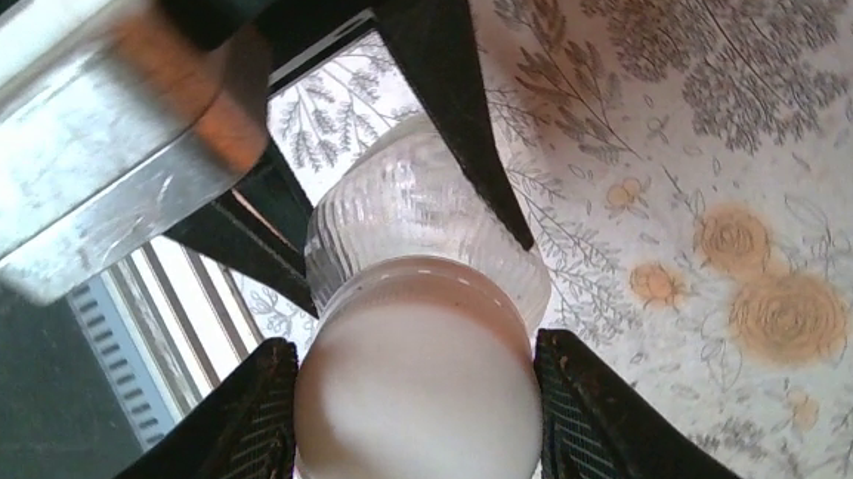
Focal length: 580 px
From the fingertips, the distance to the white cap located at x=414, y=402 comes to 8 millimeters.
